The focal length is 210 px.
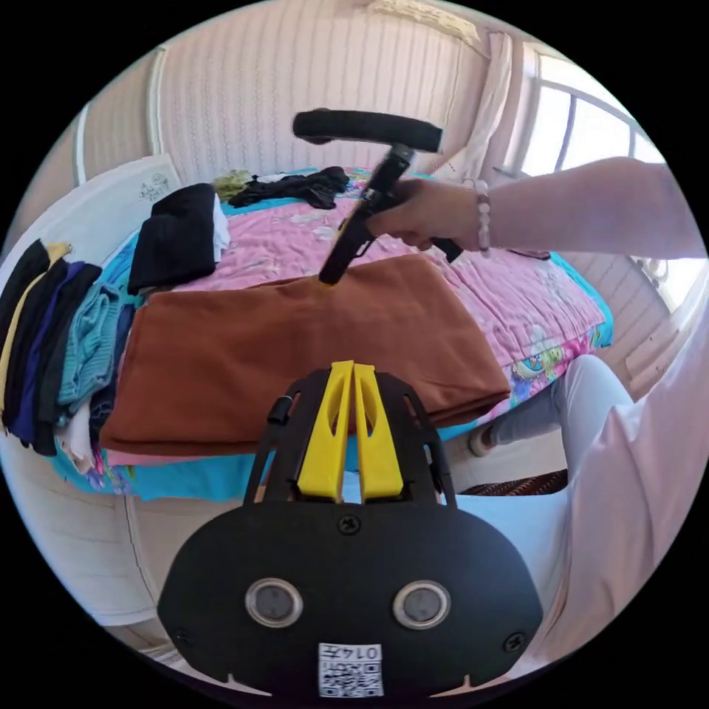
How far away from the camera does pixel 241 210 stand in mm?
634

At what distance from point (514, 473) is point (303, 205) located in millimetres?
1413

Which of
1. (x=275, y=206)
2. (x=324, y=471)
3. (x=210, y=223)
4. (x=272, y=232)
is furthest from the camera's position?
(x=275, y=206)

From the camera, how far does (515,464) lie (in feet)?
2.354

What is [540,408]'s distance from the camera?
0.468 meters

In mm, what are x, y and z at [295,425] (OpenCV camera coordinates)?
(-25, 25, 80)

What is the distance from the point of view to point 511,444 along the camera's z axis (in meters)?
0.768

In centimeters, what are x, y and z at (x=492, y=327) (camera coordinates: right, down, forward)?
(25.8, -6.7, 34.2)

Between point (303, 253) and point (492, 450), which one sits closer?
point (303, 253)

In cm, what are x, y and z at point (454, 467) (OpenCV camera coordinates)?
(39.2, 41.7, 71.5)

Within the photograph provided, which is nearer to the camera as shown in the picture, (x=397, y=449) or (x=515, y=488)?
(x=397, y=449)

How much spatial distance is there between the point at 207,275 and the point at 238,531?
506 millimetres

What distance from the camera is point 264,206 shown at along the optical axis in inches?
25.46

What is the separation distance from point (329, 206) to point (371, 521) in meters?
0.810

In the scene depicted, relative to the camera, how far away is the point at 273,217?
0.542 m

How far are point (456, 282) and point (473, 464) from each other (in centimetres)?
72.0

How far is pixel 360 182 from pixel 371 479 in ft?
4.591

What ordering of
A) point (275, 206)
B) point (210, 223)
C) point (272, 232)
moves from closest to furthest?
point (210, 223) → point (272, 232) → point (275, 206)

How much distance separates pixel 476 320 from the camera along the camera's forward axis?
0.346 meters

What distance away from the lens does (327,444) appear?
0.074 metres

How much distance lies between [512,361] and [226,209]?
1165mm

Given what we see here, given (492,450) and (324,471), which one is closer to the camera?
(324,471)

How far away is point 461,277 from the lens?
429mm
